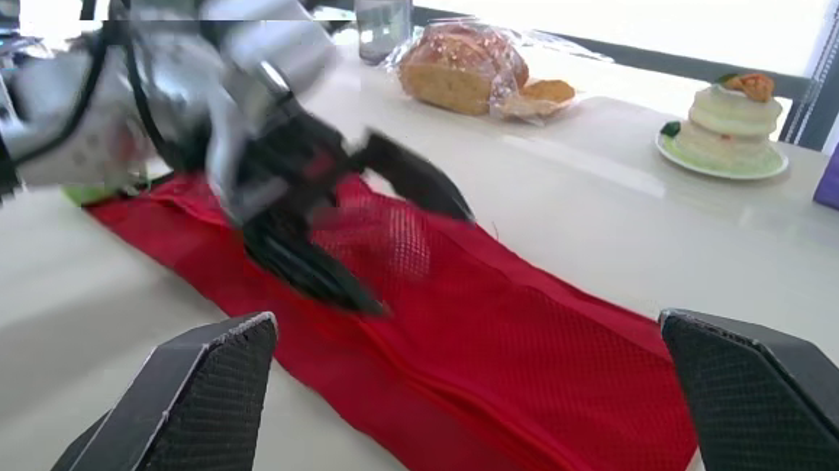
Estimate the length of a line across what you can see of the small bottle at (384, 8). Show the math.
True span ≈ 7.6 cm
Endpoints: (355, 8), (412, 8)
Span in the image = 412 - 355 = 57 px
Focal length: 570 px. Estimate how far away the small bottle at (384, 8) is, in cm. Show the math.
Distance from the camera = focal length × true span / span in the image = 570 × 7.6 / 57 = 76.0 cm
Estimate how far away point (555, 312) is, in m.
0.343
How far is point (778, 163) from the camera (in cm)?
50.6
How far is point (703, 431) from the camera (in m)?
0.090
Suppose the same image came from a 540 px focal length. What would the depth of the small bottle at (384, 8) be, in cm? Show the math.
Distance from the camera = focal length × true span / span in the image = 540 × 7.6 / 57 = 72.0 cm
